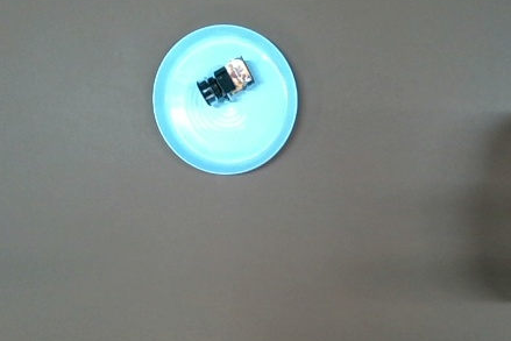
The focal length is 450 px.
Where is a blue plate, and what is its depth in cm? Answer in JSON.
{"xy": [231, 136], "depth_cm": 59.1}
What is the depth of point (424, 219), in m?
0.609
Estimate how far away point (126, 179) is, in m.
0.611
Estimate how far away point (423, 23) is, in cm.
56.6
